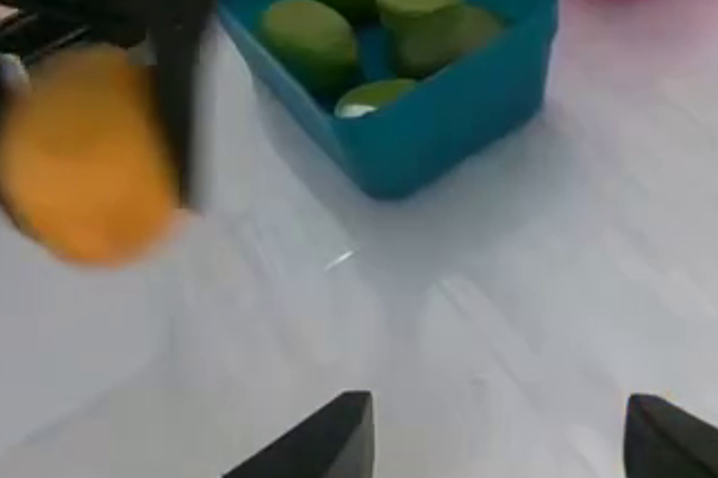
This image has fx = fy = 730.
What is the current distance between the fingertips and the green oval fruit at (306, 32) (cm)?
32 cm
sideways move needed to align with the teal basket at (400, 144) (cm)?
left 3 cm
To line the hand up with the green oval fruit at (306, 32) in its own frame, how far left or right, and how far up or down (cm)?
left 8 cm / up 5 cm
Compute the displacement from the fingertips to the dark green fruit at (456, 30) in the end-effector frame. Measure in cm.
left 0 cm / up 5 cm / forward 28 cm
